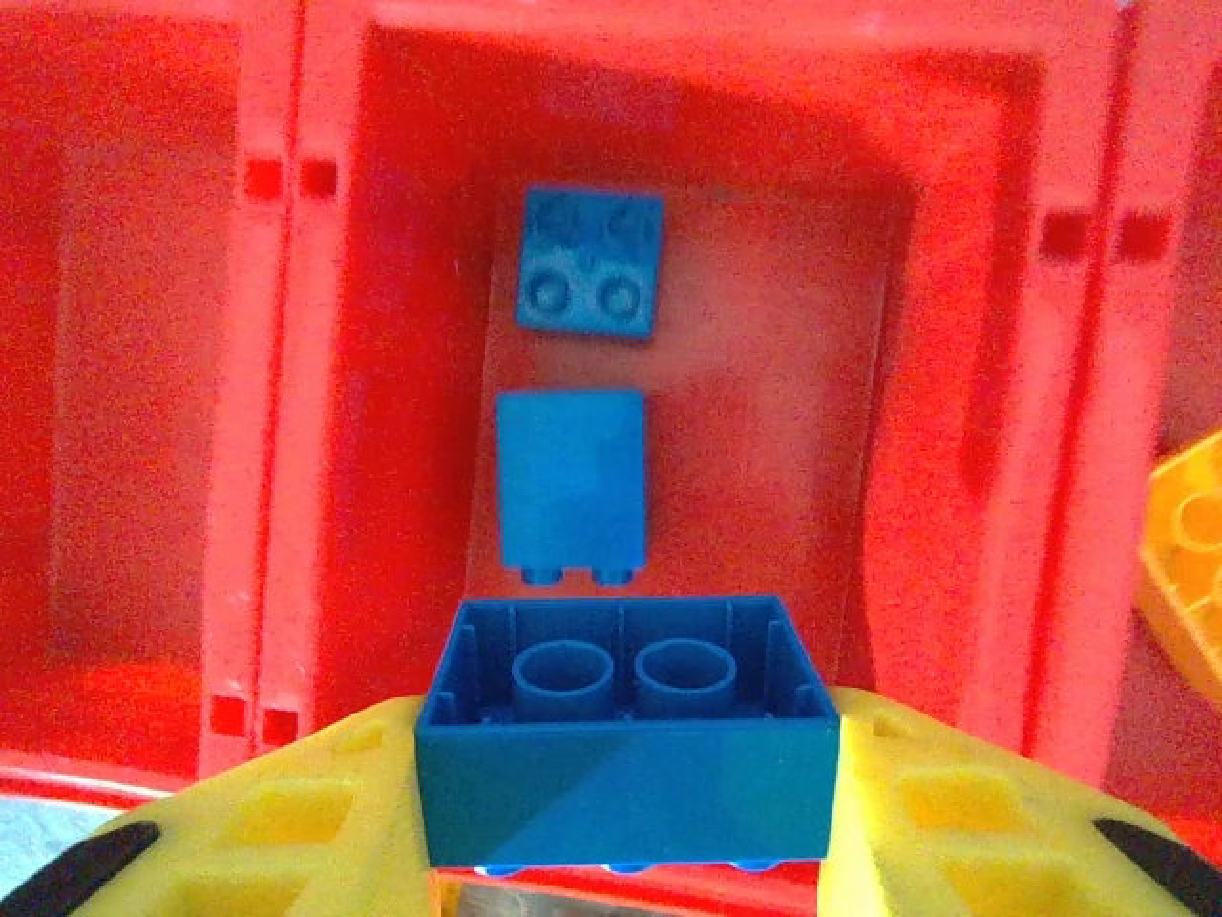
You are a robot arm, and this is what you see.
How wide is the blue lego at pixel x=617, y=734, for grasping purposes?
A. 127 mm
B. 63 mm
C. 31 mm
C.
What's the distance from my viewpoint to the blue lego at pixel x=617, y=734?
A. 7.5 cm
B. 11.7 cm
A.
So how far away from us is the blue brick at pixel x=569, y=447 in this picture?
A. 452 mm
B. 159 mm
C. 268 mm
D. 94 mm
B.
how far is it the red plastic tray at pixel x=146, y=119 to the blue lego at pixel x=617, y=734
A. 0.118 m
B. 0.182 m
B.
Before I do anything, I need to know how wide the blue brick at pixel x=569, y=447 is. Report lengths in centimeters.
3.1 cm
